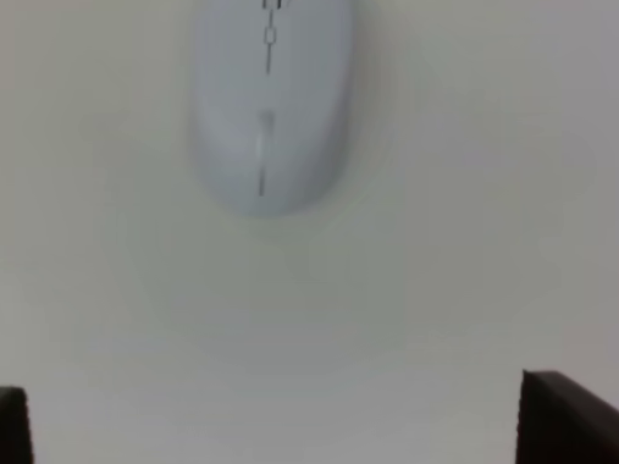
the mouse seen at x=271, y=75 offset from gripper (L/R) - 0.010 m right
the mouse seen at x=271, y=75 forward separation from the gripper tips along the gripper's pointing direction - 0.173 m
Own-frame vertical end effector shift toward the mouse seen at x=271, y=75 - up
